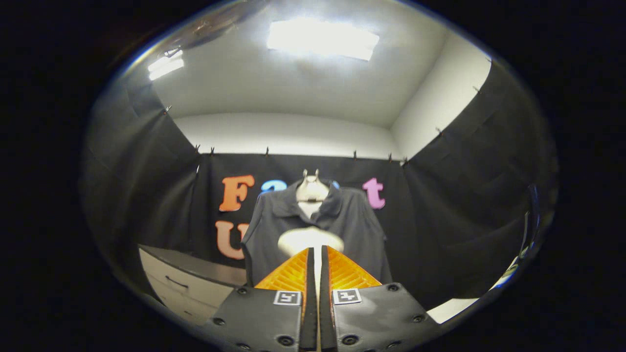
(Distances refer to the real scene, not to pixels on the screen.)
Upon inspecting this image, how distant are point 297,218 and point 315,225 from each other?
0.066 m

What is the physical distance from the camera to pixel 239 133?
2.153 m

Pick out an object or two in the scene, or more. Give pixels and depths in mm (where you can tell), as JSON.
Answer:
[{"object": "dark grey collared shirt", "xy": [359, 225], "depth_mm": 525}, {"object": "white hanger", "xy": [311, 189]}]

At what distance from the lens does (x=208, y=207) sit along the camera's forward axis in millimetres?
1144

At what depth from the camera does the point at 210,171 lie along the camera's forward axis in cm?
128.6

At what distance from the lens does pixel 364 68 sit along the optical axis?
1.548 m

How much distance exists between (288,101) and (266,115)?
48.7 cm

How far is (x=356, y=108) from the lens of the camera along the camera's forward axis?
229.1cm

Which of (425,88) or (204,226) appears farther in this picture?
(425,88)

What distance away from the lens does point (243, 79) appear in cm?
171.0

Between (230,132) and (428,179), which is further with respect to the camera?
(230,132)

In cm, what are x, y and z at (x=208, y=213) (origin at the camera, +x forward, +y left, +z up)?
(111.6, 92.4, -30.9)

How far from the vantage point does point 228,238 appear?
3.406 feet

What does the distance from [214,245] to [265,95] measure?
2.390 metres

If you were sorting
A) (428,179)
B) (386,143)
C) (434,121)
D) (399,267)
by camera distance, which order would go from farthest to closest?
(386,143), (434,121), (428,179), (399,267)

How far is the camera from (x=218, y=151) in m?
1.439

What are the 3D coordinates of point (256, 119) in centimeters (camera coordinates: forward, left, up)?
(235.0, 102.0, 121.1)

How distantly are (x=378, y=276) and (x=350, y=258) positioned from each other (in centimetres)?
11.8
